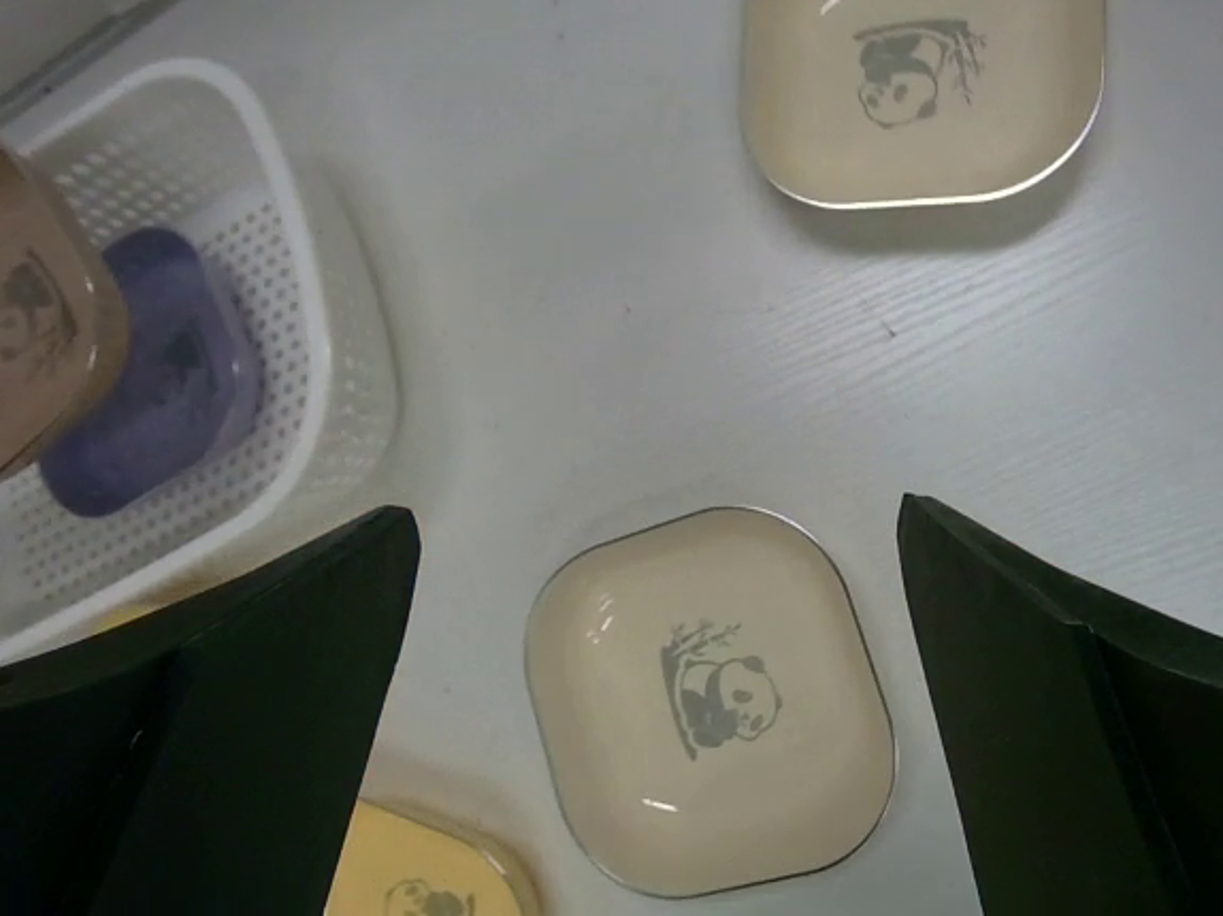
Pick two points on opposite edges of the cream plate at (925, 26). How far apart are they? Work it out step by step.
Actual size ≈ 15.1 cm
Edges: (744, 51), (1102, 51)
Size in the image = 1102 - 744 = 358 px
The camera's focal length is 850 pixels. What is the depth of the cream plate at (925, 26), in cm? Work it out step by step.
Distance from the camera = focal length * actual size / size in the image = 850 * 15.1 / 358 = 35.9 cm
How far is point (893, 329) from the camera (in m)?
0.362
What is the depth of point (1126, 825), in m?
0.073
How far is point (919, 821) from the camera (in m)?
0.334
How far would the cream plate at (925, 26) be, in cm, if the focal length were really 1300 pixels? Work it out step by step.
Distance from the camera = focal length * actual size / size in the image = 1300 * 15.1 / 358 = 54.8 cm
